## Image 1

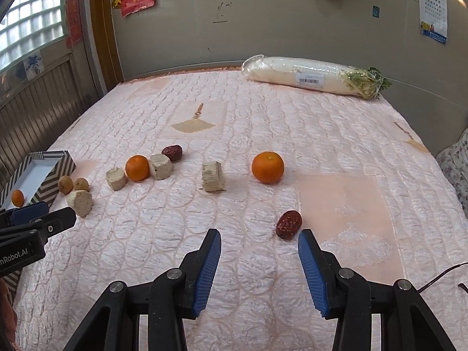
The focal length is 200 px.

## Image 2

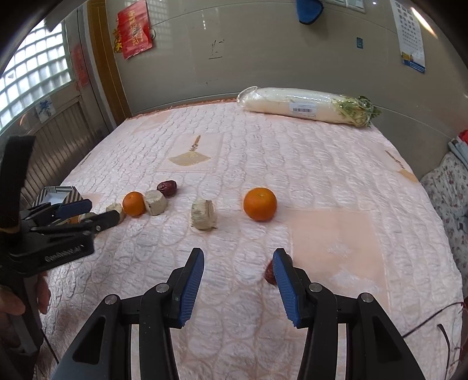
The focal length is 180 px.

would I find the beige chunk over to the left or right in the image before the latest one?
left
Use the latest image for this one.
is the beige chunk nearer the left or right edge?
left
